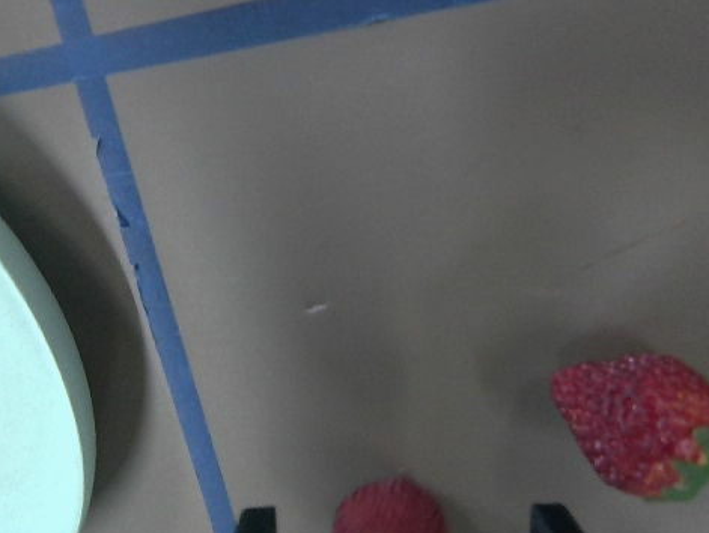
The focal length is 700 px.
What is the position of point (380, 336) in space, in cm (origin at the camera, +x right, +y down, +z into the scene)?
(0.7, 1.8, 18.3)

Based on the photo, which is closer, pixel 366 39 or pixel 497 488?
pixel 366 39

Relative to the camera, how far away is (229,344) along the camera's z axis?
0.654 feet

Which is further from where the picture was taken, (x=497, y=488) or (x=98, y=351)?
(x=98, y=351)

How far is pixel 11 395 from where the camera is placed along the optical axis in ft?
0.747

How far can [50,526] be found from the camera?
231 mm

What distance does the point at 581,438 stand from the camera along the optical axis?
0.156 m

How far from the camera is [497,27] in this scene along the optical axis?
14.8cm

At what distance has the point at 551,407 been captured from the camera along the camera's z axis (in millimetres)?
176

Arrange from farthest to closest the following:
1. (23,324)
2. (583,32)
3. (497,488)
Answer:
(23,324), (497,488), (583,32)

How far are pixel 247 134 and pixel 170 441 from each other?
10.5cm

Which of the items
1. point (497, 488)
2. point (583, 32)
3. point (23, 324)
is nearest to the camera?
point (583, 32)

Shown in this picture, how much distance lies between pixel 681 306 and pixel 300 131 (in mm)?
97

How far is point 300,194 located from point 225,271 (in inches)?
1.29

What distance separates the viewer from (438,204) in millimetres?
165

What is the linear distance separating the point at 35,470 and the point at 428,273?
156mm

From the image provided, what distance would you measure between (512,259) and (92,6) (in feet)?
0.393

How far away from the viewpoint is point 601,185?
0.153 meters

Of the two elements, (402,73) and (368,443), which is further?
(368,443)

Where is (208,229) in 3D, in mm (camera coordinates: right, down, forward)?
(-39, -10, 187)

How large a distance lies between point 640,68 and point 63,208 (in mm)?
153

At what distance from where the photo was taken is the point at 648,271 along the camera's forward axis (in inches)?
6.16

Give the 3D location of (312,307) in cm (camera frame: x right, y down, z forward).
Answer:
(-1.1, 1.1, 18.7)
